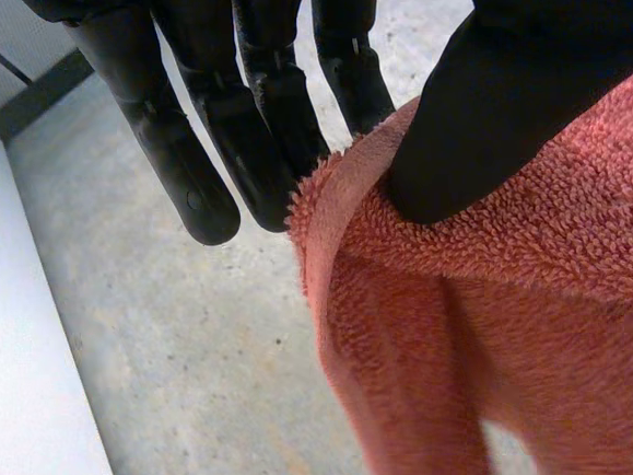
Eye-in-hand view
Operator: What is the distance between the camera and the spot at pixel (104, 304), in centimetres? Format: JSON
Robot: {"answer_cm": 78.5}
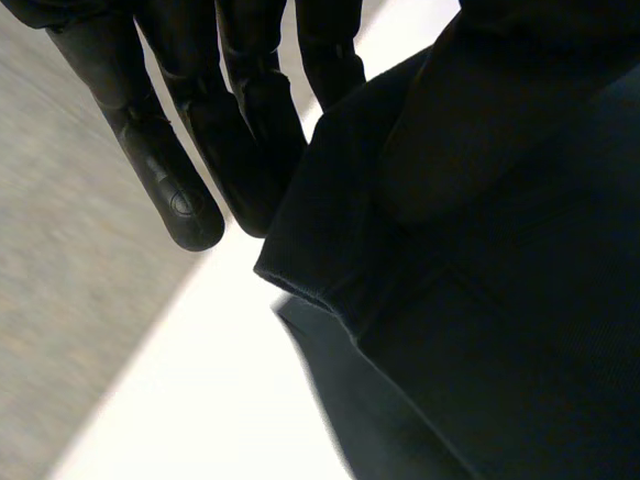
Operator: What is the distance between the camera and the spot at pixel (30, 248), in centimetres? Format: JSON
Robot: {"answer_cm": 58.5}
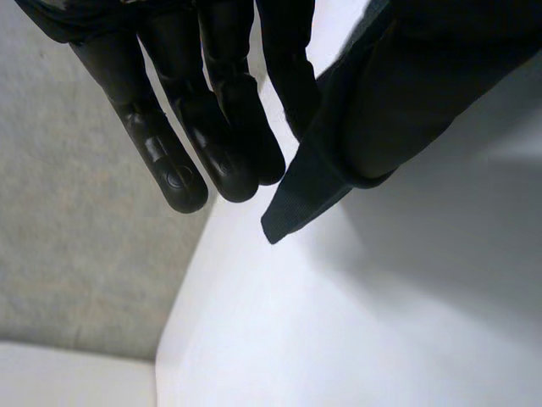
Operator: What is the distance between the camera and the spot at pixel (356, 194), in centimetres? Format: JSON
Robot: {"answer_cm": 24.1}
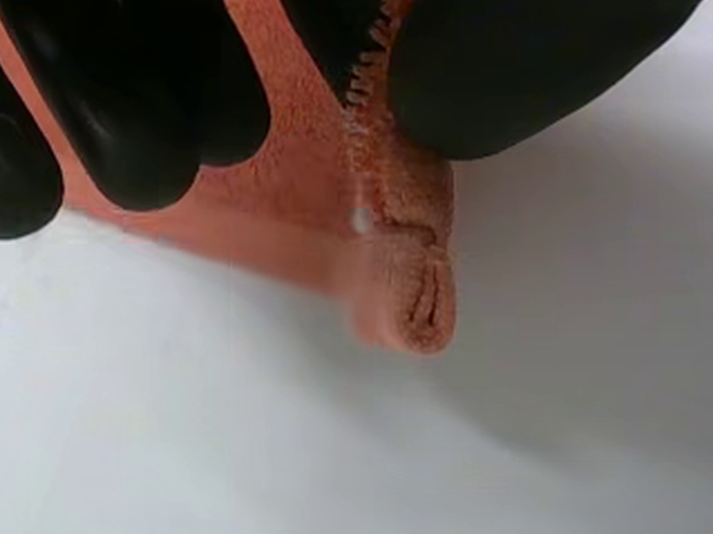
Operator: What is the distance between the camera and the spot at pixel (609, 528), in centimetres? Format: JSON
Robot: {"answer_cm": 19.1}
